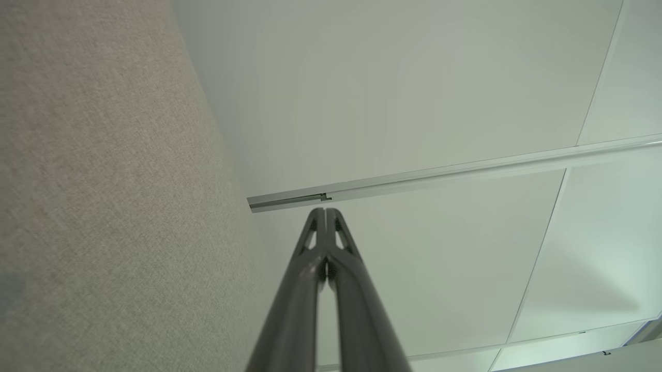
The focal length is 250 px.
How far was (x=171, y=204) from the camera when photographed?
0.23m

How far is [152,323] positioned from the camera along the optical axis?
0.19 m

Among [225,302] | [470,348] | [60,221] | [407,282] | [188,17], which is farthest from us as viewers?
[470,348]

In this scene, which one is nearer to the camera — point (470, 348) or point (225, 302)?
point (225, 302)

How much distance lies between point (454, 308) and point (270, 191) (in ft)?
3.08

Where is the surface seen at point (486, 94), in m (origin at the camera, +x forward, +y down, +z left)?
(0.645, -0.265, -0.402)

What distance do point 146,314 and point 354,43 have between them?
24.32 inches

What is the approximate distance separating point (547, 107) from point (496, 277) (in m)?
0.68

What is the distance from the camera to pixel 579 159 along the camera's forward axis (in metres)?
0.75

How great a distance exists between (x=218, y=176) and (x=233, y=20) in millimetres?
405

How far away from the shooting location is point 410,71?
61.0 cm

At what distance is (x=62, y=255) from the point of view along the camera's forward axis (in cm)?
13.4

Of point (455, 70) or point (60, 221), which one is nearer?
point (60, 221)

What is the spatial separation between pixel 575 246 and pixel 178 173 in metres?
1.33

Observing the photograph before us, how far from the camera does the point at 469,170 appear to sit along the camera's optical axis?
29.91 inches

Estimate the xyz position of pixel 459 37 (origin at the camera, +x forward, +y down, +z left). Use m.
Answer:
(0.576, -0.369, -0.299)

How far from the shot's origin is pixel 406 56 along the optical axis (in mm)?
593

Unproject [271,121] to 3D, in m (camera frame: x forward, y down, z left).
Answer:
(0.652, -0.195, 0.153)

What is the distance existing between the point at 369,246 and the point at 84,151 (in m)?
0.83

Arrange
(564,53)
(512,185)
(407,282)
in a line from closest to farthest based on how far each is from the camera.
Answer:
(564,53)
(512,185)
(407,282)

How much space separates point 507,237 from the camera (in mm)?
904

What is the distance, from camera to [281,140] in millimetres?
682

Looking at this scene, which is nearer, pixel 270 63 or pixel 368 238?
pixel 270 63
